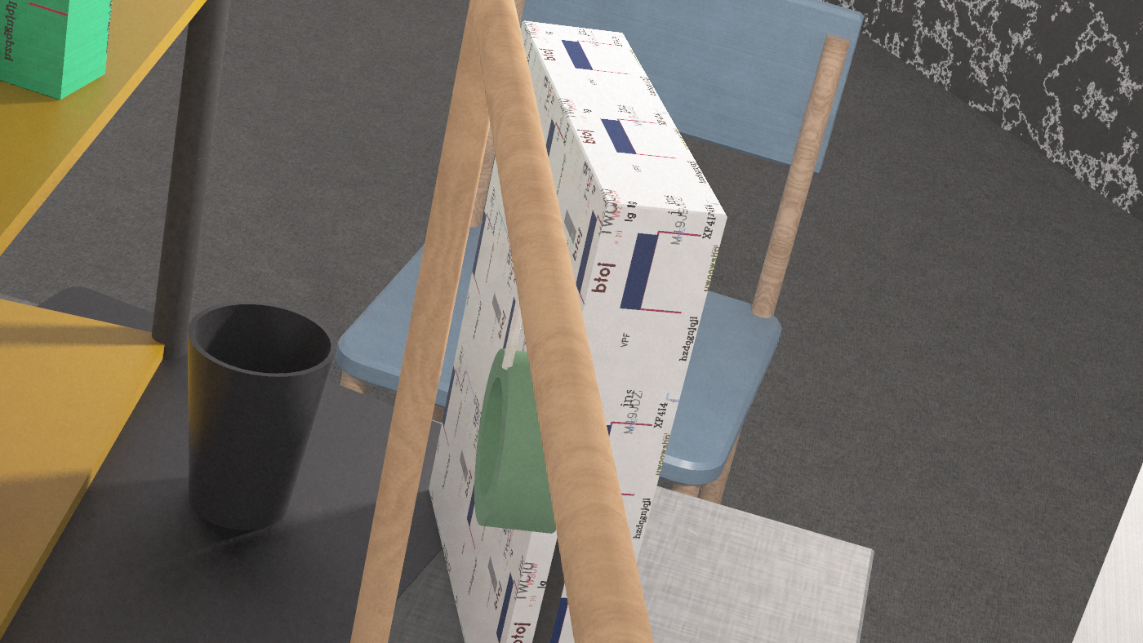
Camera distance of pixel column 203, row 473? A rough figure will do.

Roughly 101 cm.

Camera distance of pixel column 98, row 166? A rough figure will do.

Roughly 349 cm.

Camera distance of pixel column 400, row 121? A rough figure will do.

Roughly 393 cm.

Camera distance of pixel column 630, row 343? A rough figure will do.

Roughly 83 cm.

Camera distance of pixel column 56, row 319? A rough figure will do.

Roughly 114 cm.

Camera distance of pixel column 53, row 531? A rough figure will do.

Roughly 97 cm.

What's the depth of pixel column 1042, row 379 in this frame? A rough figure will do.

Roughly 350 cm.

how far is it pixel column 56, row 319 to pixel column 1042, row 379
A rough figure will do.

Roughly 261 cm.

